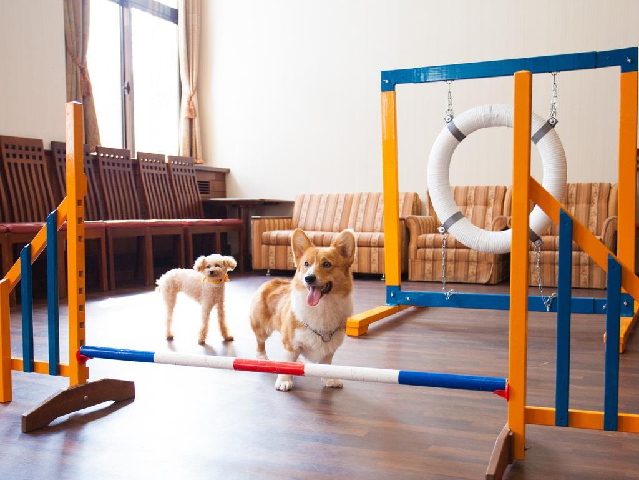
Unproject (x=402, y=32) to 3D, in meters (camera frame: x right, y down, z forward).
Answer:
(0.97, -2.41, 6.66)

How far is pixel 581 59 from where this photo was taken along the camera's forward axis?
3.20 m

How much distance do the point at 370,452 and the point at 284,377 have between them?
2.34 ft

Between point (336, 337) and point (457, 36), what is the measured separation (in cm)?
511

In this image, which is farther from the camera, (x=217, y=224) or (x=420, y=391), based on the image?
(x=217, y=224)

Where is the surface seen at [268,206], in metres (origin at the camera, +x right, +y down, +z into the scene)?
(-0.67, -0.44, 7.46)

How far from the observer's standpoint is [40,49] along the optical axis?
5.54 m

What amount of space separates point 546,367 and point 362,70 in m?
5.05

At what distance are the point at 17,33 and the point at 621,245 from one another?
5344 millimetres

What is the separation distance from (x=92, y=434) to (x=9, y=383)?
53 centimetres

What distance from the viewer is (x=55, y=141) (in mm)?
5535

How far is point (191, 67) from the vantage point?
7.60 m

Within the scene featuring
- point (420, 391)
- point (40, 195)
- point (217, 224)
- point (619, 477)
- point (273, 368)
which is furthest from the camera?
point (217, 224)

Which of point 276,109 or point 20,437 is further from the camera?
point 276,109

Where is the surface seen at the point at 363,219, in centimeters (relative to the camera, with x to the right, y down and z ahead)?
(49, -23, 641)

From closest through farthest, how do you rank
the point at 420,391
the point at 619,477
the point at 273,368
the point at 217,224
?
the point at 619,477 → the point at 273,368 → the point at 420,391 → the point at 217,224

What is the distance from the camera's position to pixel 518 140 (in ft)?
5.08

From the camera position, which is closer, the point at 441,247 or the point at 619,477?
the point at 619,477

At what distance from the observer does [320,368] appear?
1768 mm

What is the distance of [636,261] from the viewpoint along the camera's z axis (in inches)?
217

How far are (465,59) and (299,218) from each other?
8.53 feet

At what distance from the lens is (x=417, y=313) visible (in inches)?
163

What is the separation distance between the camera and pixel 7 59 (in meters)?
5.23
